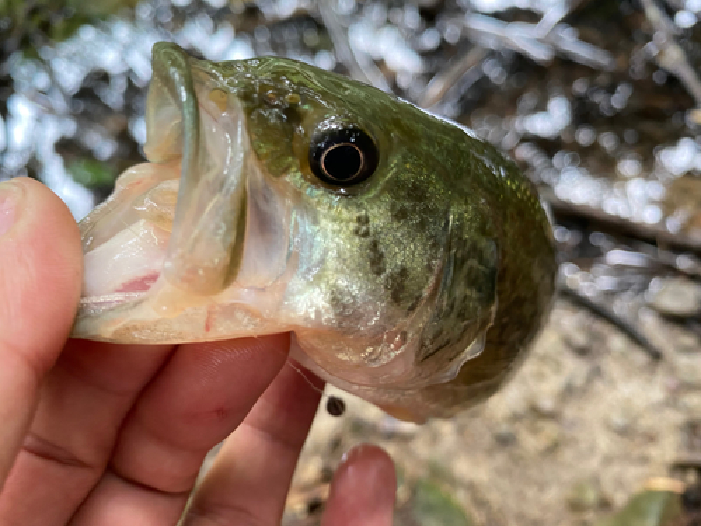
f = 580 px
How much jaw opening does the fish body located at (323, 233) require (meters)?
0.055

